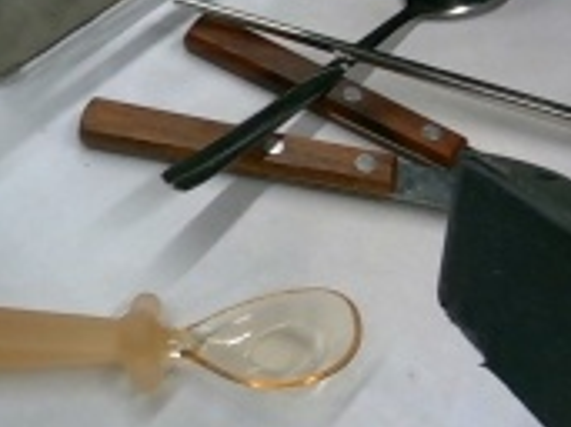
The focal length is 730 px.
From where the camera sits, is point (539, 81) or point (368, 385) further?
point (539, 81)

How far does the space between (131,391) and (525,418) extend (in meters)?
0.099

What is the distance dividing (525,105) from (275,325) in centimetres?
11.6

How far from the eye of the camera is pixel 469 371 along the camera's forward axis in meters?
0.209

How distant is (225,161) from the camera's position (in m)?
0.206

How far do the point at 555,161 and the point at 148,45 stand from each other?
0.455 feet

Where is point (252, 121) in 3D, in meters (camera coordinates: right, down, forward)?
(-0.010, -0.027, 0.217)

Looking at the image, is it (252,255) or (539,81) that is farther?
(539,81)

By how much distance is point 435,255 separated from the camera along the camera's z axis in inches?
8.93

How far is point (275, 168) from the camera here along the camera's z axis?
0.734 feet

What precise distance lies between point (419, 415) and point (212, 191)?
8.3 cm

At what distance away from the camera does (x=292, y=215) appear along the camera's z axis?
22.7 cm

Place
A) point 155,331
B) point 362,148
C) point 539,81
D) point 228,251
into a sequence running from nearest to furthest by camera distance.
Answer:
point 155,331 < point 228,251 < point 362,148 < point 539,81

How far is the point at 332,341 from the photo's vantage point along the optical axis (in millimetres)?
207

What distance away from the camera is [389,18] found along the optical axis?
0.278m

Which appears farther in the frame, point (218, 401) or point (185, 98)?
point (185, 98)

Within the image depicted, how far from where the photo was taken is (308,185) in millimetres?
233

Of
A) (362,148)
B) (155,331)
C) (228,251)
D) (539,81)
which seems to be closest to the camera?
(155,331)

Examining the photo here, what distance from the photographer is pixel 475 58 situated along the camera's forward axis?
27.3 cm

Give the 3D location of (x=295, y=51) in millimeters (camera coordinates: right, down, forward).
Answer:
(3, -58, 264)

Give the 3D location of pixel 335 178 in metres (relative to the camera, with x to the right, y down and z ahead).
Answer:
(0.014, -0.011, 0.225)

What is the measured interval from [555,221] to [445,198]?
14.5 cm
